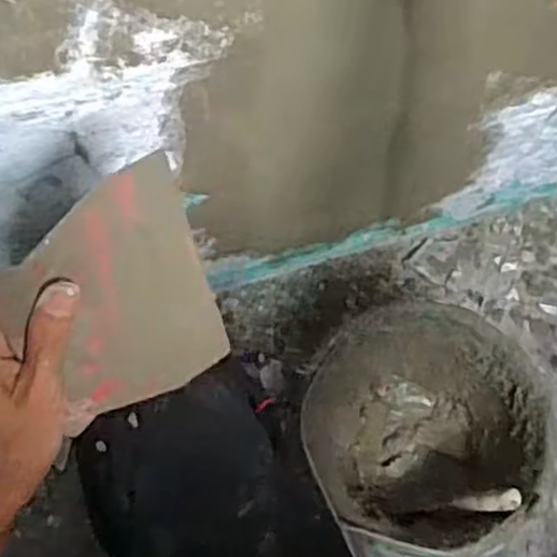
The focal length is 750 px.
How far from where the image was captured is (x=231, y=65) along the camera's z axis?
62.5 cm

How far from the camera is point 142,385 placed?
522 mm

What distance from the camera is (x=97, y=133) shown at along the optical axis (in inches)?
25.47

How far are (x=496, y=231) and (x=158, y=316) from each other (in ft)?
2.32

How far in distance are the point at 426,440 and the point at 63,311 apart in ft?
2.03

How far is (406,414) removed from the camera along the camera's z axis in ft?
3.16

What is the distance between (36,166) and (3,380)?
27.8 cm

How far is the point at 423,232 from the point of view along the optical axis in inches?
42.14

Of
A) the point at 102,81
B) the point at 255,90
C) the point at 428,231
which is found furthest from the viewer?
the point at 428,231

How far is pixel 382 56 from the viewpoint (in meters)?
0.70

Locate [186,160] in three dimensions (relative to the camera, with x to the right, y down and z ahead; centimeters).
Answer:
(-9.0, -11.5, 73.8)

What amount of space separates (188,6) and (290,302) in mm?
552

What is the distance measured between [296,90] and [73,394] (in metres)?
0.36

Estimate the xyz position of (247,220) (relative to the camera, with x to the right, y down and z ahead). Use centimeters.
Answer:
(-3.6, -6.8, 88.7)

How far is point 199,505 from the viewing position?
53.2 centimetres

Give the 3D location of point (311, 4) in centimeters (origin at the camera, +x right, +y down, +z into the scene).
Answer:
(2.6, -21.7, 59.6)

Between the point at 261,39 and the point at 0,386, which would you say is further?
the point at 261,39

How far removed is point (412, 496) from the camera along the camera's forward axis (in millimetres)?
918

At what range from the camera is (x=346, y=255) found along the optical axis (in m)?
1.03

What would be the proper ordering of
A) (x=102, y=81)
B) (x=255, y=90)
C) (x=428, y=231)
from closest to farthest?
1. (x=102, y=81)
2. (x=255, y=90)
3. (x=428, y=231)

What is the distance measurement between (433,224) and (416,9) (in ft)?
1.50

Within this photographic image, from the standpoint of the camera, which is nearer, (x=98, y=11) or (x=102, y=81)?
(x=98, y=11)

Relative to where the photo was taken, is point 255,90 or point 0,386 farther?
point 255,90
